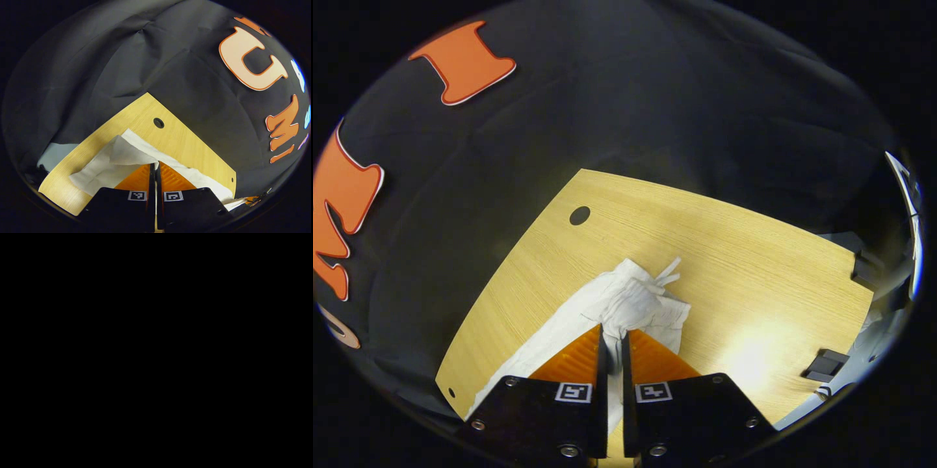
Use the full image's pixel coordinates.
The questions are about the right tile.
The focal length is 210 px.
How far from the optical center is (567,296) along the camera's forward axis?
351 millimetres

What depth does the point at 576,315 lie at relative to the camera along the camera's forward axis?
30.5 cm

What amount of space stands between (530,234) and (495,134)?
0.976 feet

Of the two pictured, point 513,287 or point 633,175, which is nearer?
point 513,287

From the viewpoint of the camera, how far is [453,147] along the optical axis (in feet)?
0.821

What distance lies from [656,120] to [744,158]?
33.6 centimetres

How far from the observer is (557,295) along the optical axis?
36.1cm

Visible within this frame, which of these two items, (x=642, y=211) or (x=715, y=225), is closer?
(x=715, y=225)

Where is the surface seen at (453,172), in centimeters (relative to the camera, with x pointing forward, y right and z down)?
(27.6, -32.0, -13.5)

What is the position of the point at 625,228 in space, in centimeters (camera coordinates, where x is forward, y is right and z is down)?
(39.9, 0.1, -1.2)

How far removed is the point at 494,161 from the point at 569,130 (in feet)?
0.701

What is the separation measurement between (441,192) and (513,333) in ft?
1.172

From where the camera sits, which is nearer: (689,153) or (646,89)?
(646,89)

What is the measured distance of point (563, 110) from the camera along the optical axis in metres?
0.404

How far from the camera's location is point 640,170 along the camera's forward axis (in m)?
0.645

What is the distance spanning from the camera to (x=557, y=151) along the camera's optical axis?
0.471 meters

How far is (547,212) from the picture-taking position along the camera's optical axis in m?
0.528
